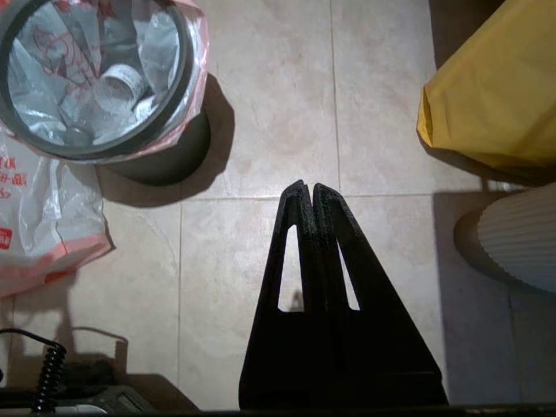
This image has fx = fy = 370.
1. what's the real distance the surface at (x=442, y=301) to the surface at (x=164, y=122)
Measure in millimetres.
roughly 572mm
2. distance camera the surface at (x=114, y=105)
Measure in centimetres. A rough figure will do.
About 61cm from the camera.
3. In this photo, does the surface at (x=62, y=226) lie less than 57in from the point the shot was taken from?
yes
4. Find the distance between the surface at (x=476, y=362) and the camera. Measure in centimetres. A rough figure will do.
Close to 67cm.
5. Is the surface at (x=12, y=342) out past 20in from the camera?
yes
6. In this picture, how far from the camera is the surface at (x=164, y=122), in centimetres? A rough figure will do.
Looks like 47cm.
